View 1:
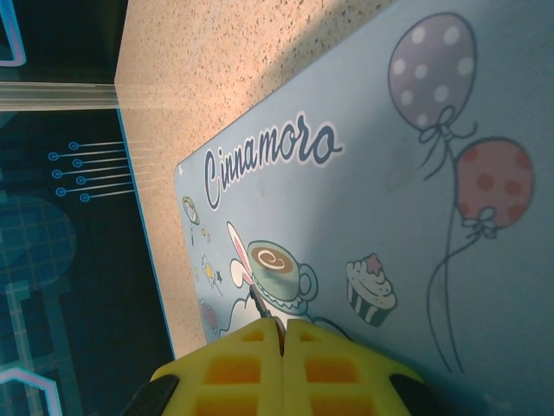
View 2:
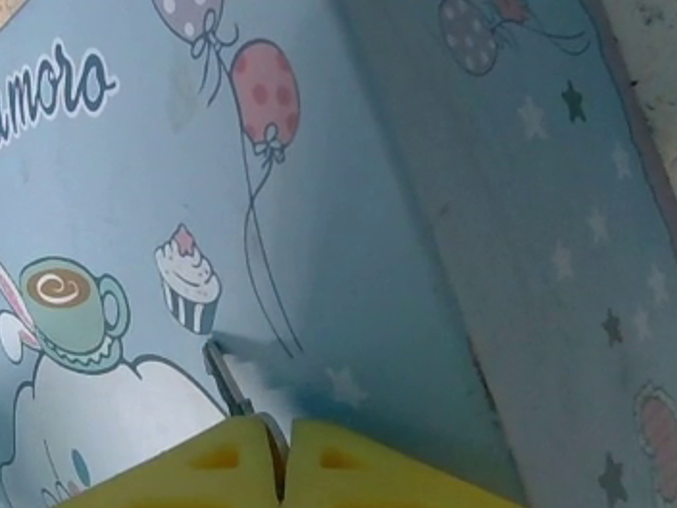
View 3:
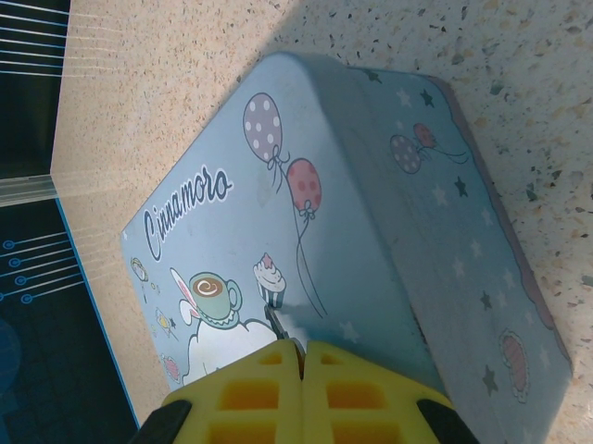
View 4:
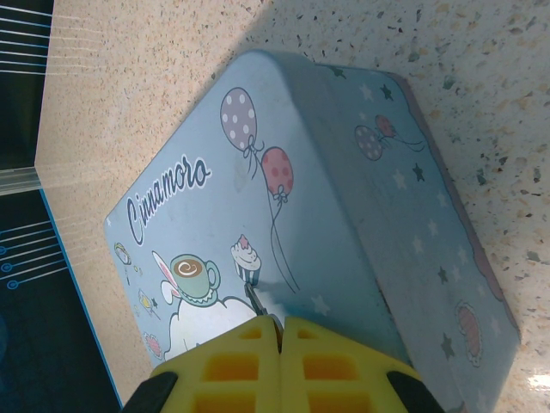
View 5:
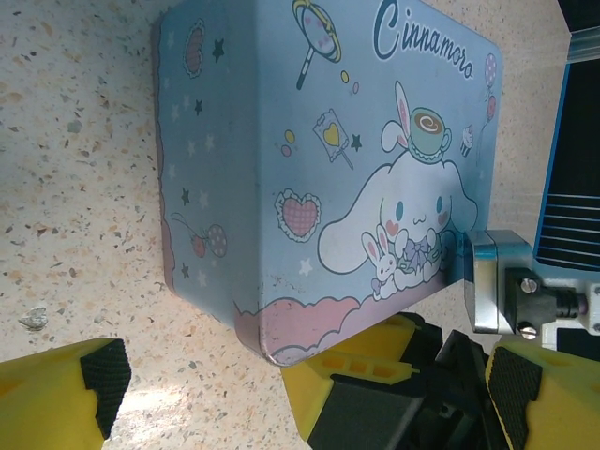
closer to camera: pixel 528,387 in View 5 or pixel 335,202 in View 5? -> pixel 528,387 in View 5
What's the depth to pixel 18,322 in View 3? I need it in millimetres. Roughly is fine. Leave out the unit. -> 646
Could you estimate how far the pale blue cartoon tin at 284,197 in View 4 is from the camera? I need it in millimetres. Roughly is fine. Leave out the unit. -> 87
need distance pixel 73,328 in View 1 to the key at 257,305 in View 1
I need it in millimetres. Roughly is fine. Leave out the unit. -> 679
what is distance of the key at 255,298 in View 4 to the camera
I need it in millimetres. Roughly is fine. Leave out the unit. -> 104
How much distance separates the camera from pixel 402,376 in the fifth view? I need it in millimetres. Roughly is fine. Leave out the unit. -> 156
